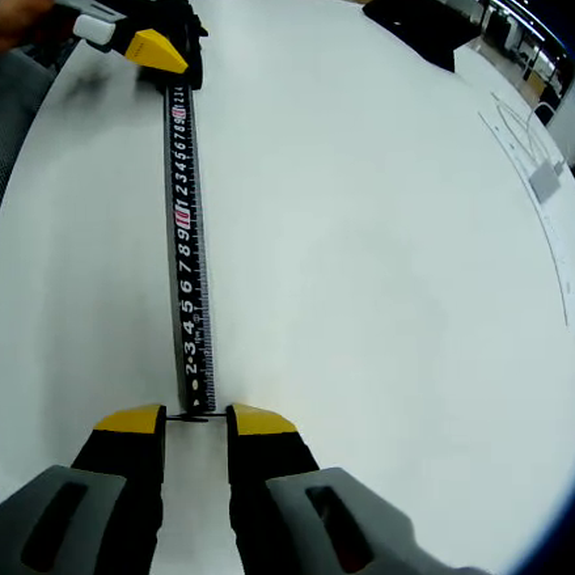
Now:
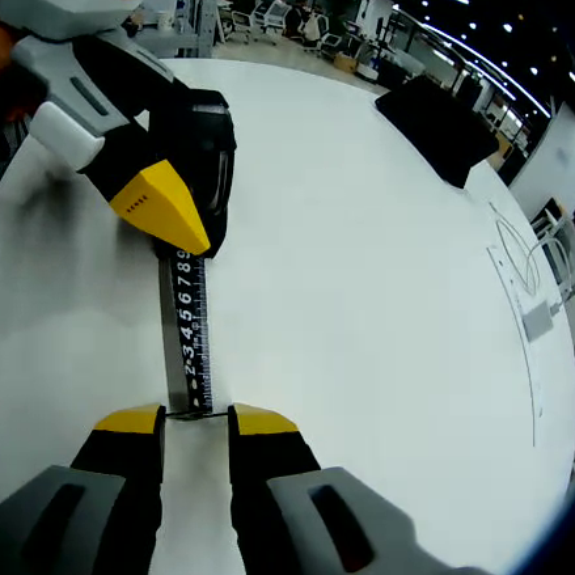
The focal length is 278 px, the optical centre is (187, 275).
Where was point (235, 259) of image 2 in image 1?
[223, 90]
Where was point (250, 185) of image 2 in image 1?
[236, 56]
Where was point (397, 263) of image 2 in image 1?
[365, 95]
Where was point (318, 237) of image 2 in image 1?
[290, 77]
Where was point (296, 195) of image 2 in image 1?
[273, 59]
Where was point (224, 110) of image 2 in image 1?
[192, 2]
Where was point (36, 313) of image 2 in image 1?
[86, 138]
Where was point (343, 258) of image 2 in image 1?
[311, 88]
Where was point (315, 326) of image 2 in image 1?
[285, 118]
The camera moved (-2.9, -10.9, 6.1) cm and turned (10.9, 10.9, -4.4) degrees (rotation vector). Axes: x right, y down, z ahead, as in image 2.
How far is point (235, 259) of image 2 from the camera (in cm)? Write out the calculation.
Match in image 1: (223, 90)
Lens distortion: too large to triangulate
Depth ≈ 17.1 cm
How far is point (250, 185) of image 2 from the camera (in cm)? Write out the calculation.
Match in image 1: (236, 56)
Lens distortion: too large to triangulate
Depth ≈ 20.8 cm
